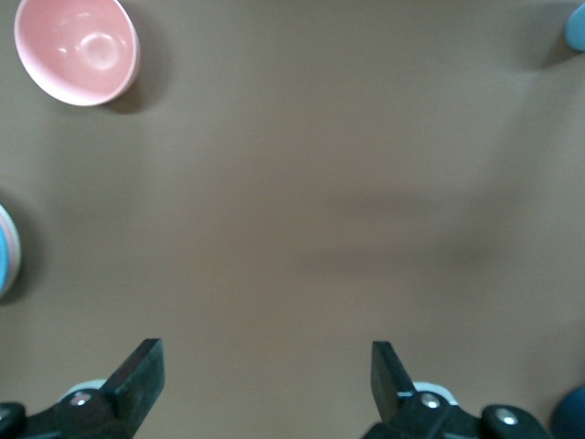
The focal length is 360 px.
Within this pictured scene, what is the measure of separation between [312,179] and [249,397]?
0.370 metres

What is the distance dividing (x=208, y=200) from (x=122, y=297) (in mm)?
204

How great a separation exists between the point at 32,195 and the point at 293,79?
0.400 meters

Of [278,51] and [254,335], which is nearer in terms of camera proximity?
[278,51]

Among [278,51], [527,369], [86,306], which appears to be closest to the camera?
[278,51]

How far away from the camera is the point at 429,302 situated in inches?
21.28

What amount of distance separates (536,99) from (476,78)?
0.291 ft

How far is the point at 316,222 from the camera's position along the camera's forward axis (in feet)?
1.670

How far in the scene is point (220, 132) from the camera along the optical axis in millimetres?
479

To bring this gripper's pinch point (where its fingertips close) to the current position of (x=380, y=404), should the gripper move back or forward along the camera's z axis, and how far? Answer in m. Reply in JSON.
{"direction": "back", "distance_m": 0.031}

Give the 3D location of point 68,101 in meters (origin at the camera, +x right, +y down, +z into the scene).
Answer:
(-0.275, -0.145, 0.424)

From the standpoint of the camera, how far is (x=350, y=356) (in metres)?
0.561

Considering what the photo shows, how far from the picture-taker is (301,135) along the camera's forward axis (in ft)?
1.578

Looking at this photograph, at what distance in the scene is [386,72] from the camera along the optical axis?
18.26 inches

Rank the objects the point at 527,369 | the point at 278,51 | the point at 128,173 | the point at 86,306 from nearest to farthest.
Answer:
the point at 278,51 < the point at 128,173 < the point at 86,306 < the point at 527,369

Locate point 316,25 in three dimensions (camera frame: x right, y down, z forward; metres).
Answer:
(0.028, -0.251, 0.450)

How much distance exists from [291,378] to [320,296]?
150 mm

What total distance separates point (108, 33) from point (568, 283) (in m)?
0.736

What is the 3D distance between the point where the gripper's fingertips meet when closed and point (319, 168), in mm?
356

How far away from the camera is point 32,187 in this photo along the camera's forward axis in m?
0.493

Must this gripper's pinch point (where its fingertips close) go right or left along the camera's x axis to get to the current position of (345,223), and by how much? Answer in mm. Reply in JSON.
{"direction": "right", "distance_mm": 83}

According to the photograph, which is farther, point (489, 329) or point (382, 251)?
point (489, 329)

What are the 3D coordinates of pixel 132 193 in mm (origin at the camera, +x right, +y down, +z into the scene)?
(-228, -39, 497)

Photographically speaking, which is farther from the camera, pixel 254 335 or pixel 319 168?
pixel 254 335

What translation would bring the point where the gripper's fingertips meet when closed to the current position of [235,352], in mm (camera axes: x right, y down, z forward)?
(-83, 148, 393)

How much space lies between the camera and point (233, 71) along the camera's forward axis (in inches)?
18.17

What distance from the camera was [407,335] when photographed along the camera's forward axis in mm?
553
